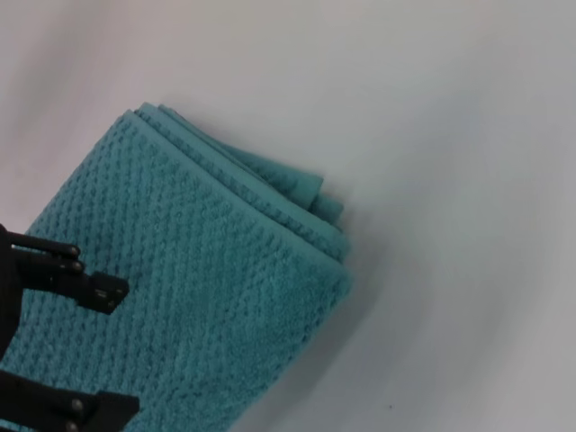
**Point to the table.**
<451, 135>

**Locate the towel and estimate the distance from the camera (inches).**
<206, 289>, 11.2 inches

